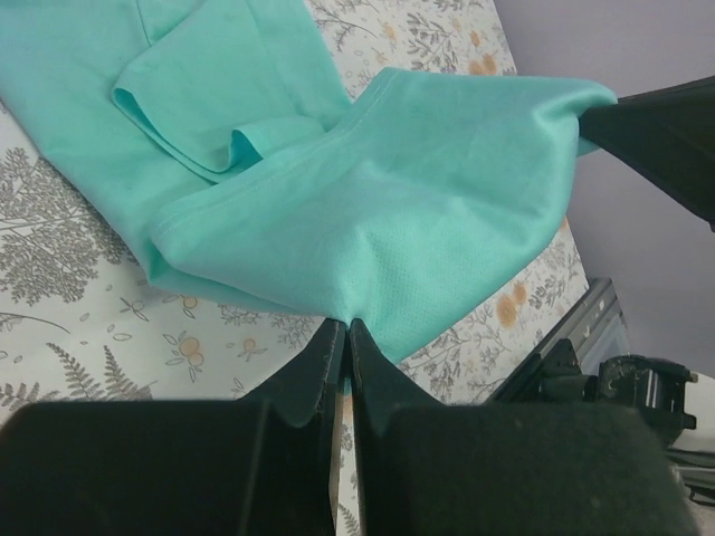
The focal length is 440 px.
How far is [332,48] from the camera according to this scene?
0.407 meters

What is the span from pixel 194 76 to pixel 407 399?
0.989 ft

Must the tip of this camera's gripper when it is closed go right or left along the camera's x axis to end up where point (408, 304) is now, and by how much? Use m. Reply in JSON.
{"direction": "right", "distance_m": 0.023}

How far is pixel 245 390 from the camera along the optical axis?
12.02 inches

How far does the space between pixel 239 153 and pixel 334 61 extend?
0.166m

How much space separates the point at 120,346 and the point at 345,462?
214 millimetres

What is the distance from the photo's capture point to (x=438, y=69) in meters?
0.510

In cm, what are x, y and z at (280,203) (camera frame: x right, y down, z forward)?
(-4.0, -4.1, 26.2)

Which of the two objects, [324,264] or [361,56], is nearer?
[324,264]

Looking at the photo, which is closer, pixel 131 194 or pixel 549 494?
pixel 549 494

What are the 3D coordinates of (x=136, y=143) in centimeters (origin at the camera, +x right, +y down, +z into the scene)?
(-13.5, -8.2, 27.8)

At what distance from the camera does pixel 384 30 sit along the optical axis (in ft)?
1.508

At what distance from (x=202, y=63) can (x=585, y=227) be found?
0.620 metres

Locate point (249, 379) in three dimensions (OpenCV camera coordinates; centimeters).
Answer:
(-7.0, 7.6, 30.9)

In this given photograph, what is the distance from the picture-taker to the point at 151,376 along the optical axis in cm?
26.9

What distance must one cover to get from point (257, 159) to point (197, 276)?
0.340 ft

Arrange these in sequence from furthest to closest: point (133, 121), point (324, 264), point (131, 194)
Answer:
point (133, 121) → point (131, 194) → point (324, 264)

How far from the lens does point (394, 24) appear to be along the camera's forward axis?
47.3 centimetres

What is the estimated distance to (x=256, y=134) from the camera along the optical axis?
0.970 feet

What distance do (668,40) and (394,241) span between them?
1.980 ft

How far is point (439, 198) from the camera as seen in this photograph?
19.3 cm

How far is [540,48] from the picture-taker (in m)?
0.635

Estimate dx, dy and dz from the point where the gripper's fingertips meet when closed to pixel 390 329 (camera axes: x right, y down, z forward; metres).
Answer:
(0.016, 0.002, 0.005)

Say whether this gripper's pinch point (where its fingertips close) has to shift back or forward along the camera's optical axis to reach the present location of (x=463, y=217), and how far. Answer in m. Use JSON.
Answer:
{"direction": "forward", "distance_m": 0.032}

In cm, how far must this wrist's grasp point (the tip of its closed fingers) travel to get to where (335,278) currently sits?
1.6

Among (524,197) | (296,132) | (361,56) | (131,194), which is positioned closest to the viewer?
(524,197)

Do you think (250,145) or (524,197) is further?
(250,145)
